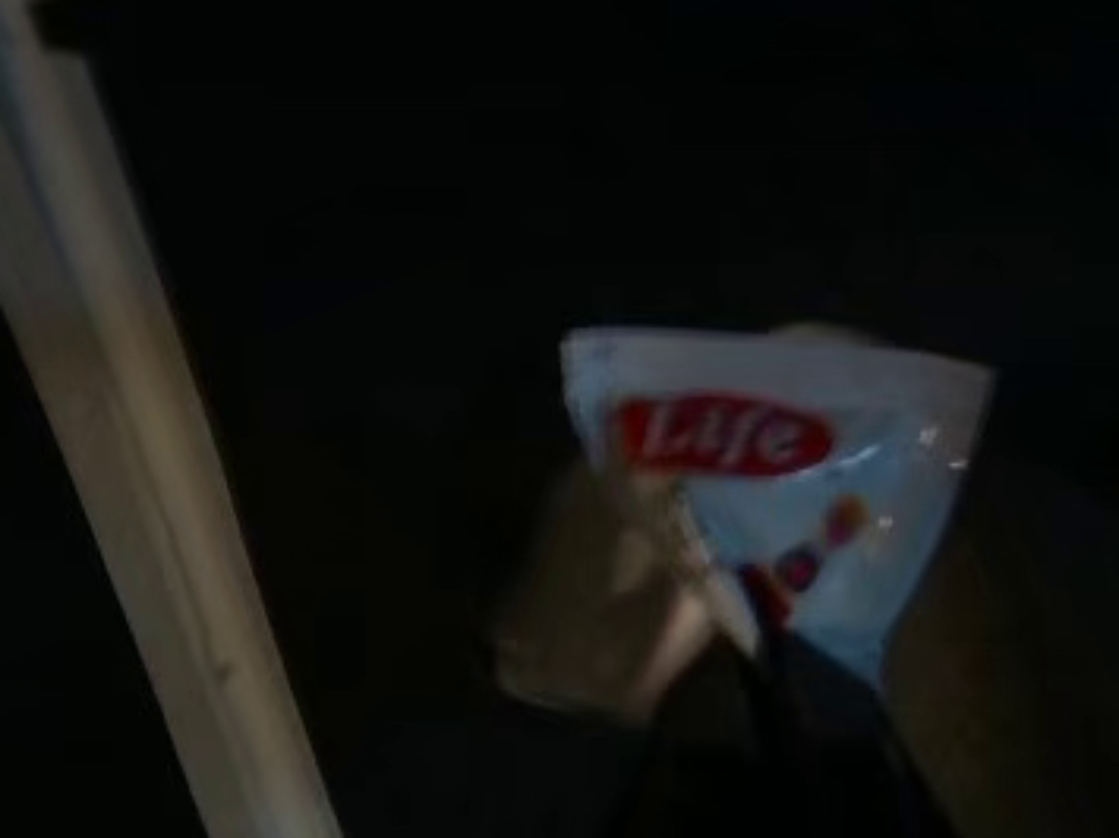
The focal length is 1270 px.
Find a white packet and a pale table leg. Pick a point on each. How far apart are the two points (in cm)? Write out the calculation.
White packet: at (776, 458), depth ≈ 11.7 cm
Pale table leg: at (181, 694), depth ≈ 51.6 cm
Difference across the image ≈ 22.3 cm
Depth difference = 51.6 − 11.7 = 39.9 cm
Straight-line distance = √(difference across the image² + depth difference²) = √(22.3² + 39.9²) = 45.7 cm
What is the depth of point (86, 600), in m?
0.508
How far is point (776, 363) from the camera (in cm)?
12.5
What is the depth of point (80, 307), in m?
0.491
